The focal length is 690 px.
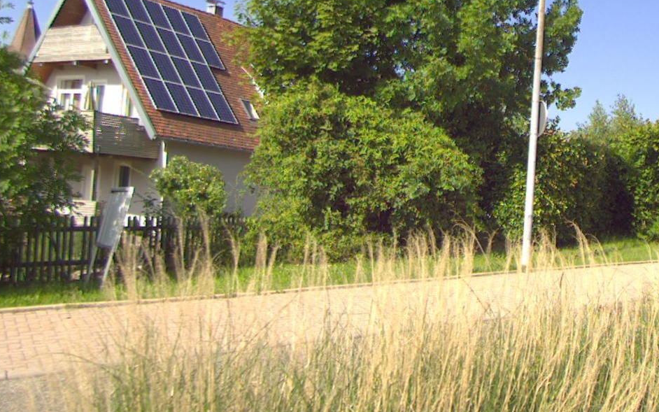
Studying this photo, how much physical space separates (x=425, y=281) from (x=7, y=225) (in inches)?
234

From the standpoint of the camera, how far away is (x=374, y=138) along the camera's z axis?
1228cm

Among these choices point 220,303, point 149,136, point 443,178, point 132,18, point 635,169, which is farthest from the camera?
point 132,18

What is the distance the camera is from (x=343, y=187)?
1267cm

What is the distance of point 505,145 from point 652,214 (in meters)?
5.04

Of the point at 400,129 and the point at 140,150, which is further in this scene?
the point at 140,150

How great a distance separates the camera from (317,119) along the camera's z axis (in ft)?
38.6

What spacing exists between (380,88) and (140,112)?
49.6 ft

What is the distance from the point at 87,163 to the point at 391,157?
21.0 meters

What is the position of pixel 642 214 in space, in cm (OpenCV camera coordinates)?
(802, 21, 1671)

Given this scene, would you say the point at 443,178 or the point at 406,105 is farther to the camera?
the point at 406,105

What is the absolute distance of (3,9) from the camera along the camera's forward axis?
9518 millimetres

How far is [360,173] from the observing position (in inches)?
469

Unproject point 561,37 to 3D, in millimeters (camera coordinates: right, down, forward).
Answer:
(4923, -3452, 14032)

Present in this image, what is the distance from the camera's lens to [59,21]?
29647 millimetres

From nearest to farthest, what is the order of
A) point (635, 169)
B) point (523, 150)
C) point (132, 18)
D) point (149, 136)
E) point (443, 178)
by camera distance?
point (443, 178) < point (523, 150) < point (635, 169) < point (149, 136) < point (132, 18)

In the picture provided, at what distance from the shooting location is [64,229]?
37.0 feet

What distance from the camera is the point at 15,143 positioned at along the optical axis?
8302mm

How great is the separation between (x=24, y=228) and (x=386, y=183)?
5.56 metres

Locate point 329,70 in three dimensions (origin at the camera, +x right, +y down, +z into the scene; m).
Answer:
(0.05, -2.96, 15.76)

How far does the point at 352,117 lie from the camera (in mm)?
12459

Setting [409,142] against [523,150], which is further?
[523,150]

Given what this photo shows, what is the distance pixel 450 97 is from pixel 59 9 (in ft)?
74.8
